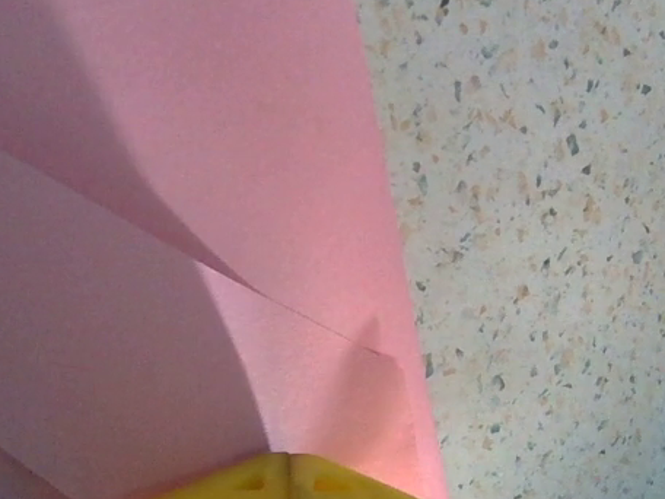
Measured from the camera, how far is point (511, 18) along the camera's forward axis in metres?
0.11

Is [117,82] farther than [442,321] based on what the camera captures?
No

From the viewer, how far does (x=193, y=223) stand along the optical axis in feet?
0.25

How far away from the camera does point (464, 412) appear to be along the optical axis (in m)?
0.12

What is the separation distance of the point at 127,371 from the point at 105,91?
3.6 cm

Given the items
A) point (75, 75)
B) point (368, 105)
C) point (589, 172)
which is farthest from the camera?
point (589, 172)

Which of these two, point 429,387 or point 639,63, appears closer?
point 429,387

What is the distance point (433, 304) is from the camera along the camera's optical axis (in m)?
0.11

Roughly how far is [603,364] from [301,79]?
0.11 meters

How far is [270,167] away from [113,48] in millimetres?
26

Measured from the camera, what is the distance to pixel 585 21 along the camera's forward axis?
0.396ft

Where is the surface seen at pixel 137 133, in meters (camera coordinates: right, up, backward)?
(-0.025, 0.015, -0.071)

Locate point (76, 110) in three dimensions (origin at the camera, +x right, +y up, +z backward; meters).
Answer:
(-0.031, 0.017, -0.066)

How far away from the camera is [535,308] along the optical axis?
0.411ft

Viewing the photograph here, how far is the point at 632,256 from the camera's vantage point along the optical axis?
0.474ft

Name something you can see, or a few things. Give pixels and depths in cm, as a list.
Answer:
- paper plane (150,207): 7.3 cm

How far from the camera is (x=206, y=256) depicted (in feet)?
0.26

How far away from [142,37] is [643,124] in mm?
118
